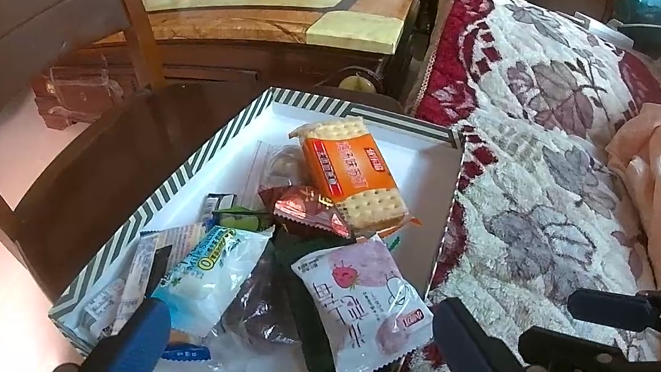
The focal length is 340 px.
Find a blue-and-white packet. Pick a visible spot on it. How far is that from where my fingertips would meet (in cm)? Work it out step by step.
Where the fingertips would meet: pixel (300, 294), depth ≈ 13.1 cm
Blue-and-white packet: pixel (209, 267), depth ≈ 17.5 cm
Ahead = object depth − fingertip depth = 17.5 − 13.1 = 4.4 cm
Right of the fingertips ≈ -4.8 cm
Down from the fingertips ≈ -0.2 cm
Straight-line distance = √(ahead² + right² + down²) = √(4.4² + (-4.8)² + (-0.2)²) = 6.5 cm
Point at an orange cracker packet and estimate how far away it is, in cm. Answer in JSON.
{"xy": [350, 177], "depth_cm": 25.1}
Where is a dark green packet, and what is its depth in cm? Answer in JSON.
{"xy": [305, 323], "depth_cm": 20.1}
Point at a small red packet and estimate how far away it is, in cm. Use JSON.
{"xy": [305, 211], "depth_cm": 21.1}
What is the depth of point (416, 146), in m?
0.336
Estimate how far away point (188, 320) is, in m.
0.159
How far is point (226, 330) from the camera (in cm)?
19.2
